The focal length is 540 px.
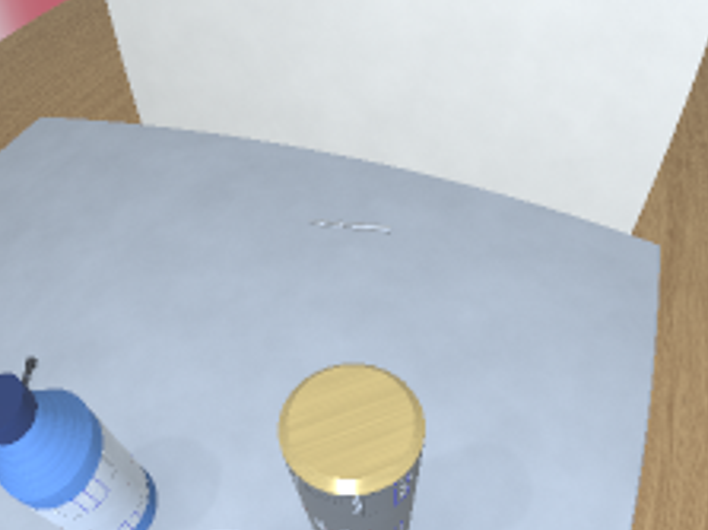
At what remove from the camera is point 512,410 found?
0.33 metres

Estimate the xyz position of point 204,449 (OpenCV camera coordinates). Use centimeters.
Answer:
(-9.6, 11.3, 31.5)

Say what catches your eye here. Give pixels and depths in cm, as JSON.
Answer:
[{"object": "can", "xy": [354, 458], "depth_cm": 17.1}, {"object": "bottle", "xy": [65, 464], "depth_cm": 21.0}]

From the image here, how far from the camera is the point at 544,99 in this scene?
0.59 m

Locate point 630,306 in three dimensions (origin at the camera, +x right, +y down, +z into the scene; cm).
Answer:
(21.6, 2.5, 38.4)

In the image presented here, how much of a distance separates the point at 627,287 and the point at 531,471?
18.8 cm

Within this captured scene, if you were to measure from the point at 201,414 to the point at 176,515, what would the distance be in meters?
0.07

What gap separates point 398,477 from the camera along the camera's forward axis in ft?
0.55

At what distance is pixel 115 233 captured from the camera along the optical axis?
466 mm

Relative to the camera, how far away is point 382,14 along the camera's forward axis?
0.60 metres

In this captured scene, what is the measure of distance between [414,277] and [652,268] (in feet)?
0.68

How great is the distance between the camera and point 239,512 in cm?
28.6

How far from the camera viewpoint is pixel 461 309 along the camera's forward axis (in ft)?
1.26

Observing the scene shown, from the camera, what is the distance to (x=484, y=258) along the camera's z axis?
1.380ft
